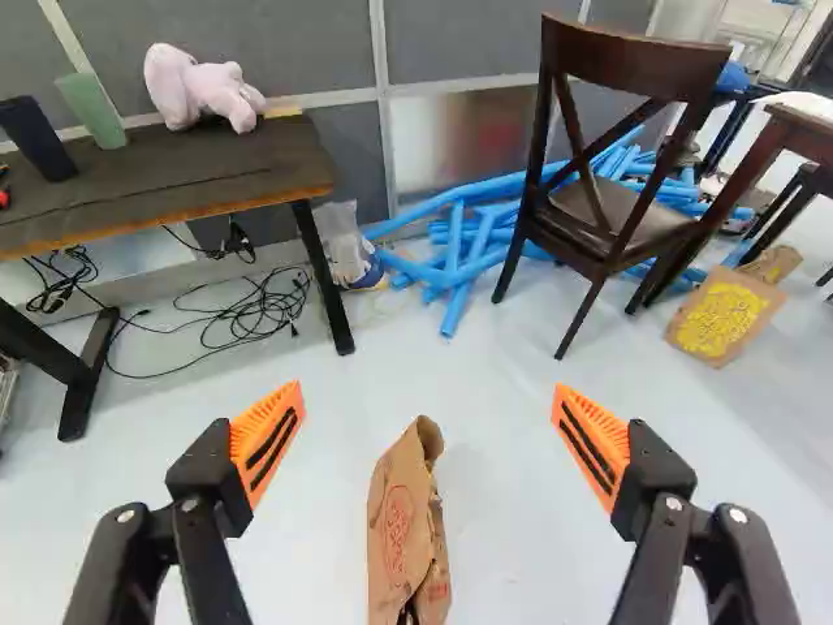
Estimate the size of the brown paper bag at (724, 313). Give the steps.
True span ~ 33.0 cm
Opposite edges: (693, 354), (752, 278)
Span in pixels = sqrt((752 - 693)**2 + (354 - 278)**2) = 96 px
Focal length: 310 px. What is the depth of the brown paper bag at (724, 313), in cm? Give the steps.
Distance from the camera = focal length * true span / span in pixels = 310 * 33.0 / 96 = 106.6 cm
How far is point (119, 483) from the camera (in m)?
0.876
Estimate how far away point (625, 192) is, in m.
1.030
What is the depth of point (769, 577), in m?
0.080
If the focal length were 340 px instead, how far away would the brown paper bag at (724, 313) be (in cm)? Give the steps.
Distance from the camera = focal length * true span / span in pixels = 340 * 33.0 / 96 = 116.9 cm
